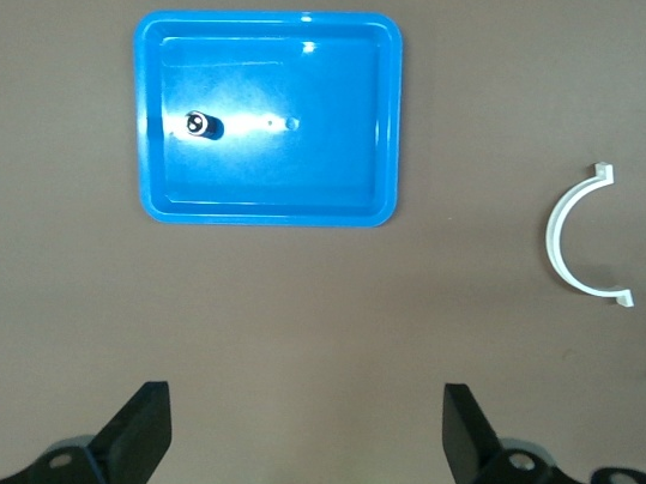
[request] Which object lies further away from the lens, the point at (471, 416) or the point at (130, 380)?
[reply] The point at (130, 380)
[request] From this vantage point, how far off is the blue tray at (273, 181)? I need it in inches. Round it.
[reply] Approximately 25 inches
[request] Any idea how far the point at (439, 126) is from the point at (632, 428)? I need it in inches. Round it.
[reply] Approximately 21 inches
